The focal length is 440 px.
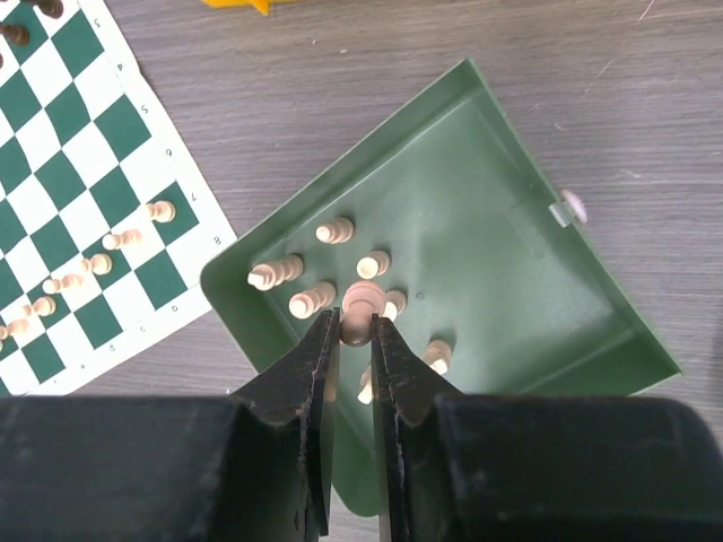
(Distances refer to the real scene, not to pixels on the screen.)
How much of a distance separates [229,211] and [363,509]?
0.712 feet

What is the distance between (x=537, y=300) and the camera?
274 mm

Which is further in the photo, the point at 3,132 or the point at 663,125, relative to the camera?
the point at 3,132

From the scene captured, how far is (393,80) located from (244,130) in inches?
4.26

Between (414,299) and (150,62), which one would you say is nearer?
(414,299)

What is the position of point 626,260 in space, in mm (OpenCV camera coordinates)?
(155, -6, 259)

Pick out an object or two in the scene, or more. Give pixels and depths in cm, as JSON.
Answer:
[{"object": "green tray", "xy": [531, 271], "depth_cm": 27.3}, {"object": "board", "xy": [68, 171], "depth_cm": 34.7}]

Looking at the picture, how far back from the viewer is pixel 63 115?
1.120 feet

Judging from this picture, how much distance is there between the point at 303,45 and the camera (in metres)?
0.289

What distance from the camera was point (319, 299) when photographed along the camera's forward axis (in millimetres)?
279

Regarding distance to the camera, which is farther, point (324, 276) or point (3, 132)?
point (3, 132)

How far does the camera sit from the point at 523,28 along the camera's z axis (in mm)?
255

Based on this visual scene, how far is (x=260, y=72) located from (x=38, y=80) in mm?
190

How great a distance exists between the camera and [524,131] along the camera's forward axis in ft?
0.863

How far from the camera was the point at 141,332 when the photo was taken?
1.156ft

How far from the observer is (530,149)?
0.865 feet

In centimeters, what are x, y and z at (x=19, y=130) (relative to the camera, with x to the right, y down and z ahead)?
(-27.8, -11.3, 35.4)

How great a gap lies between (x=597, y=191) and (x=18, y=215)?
439mm
